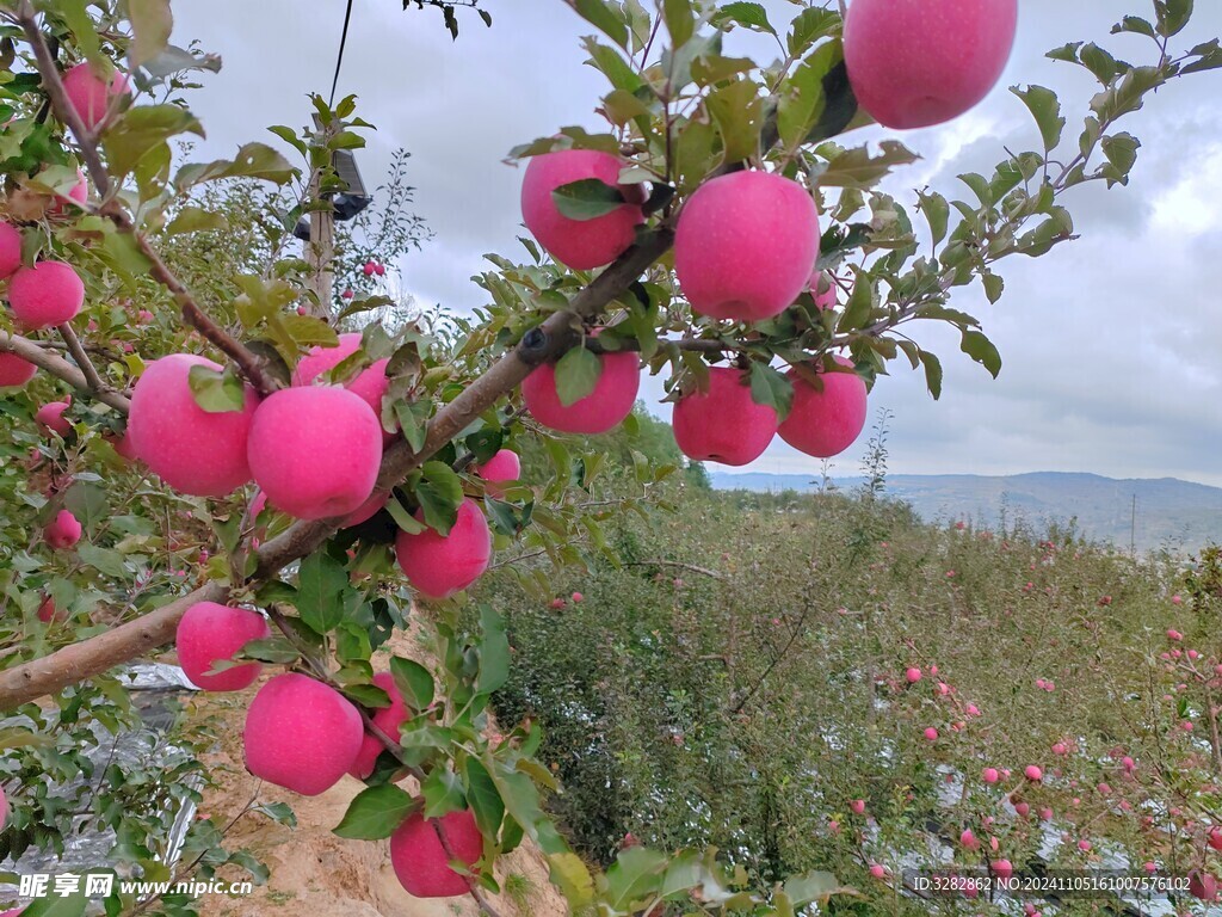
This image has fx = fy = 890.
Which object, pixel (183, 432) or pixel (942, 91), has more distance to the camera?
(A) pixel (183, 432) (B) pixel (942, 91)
A
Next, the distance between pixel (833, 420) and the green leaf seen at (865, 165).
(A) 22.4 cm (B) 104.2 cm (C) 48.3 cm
A
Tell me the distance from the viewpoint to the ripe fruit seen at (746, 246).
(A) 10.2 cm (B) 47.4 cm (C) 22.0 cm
B
